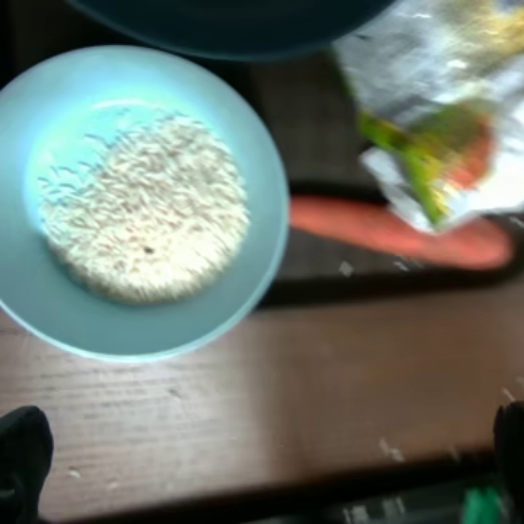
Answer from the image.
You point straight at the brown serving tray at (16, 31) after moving 10.3 cm left and 7.3 cm up.
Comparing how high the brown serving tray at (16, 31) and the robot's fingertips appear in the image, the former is higher.
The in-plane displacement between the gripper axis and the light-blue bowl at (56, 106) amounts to 8.8 cm left and 4.5 cm up.
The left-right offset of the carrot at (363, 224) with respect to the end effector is 4.4 cm right.
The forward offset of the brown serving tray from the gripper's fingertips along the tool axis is 13.9 cm.
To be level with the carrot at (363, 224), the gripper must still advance 14.5 cm.
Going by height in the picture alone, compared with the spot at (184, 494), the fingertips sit higher.
